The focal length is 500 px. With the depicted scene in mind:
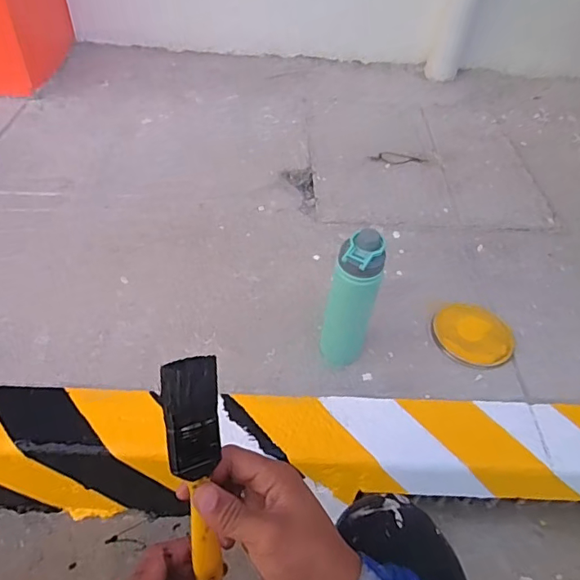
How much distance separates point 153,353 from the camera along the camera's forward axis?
875mm

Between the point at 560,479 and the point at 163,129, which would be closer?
the point at 560,479

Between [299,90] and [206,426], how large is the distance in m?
1.486

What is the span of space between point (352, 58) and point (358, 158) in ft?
2.103

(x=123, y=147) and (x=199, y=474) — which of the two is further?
(x=123, y=147)

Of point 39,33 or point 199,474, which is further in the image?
point 39,33

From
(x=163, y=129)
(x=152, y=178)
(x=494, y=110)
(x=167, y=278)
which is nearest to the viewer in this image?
(x=167, y=278)

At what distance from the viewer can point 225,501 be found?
1.139 ft

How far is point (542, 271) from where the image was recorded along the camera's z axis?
1111mm

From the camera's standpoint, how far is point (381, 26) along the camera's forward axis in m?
1.707

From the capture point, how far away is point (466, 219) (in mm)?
1206

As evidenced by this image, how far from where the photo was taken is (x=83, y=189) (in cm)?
120.7

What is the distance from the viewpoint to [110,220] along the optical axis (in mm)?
1138

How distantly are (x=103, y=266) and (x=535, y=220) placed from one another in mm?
1007

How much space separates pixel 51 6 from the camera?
1.573 metres

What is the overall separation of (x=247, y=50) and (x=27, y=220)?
1042 mm

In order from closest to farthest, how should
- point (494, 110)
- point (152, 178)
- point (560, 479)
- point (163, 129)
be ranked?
point (560, 479), point (152, 178), point (163, 129), point (494, 110)

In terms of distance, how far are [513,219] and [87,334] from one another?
0.992 meters

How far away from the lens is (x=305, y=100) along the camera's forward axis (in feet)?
5.187

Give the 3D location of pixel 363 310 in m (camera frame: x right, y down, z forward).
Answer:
(0.117, 0.032, 0.798)

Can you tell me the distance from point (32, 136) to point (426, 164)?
1065 mm

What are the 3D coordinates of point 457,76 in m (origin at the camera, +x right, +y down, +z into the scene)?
(0.587, -0.747, 1.747)

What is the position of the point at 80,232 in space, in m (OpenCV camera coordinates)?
(-0.459, -0.126, 1.093)
